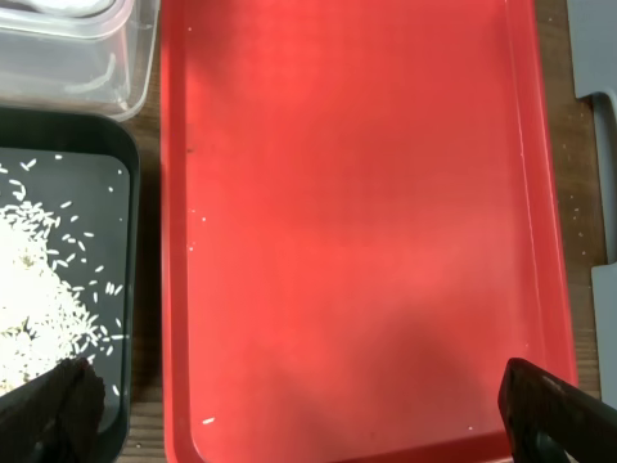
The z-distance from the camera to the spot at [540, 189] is 339mm.
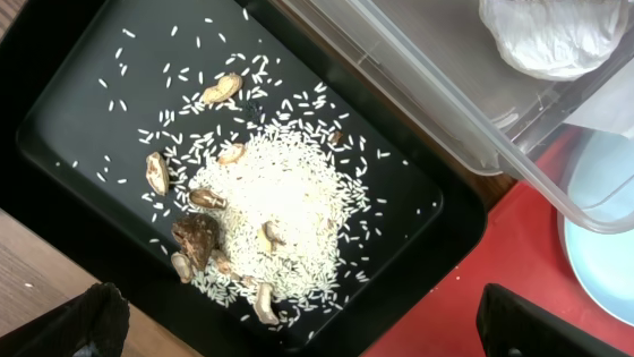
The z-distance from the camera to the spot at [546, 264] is 264mm.
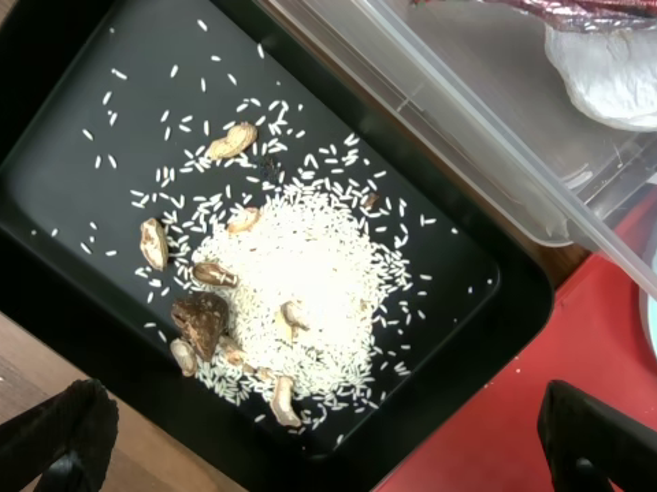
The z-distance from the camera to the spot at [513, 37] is 220mm.
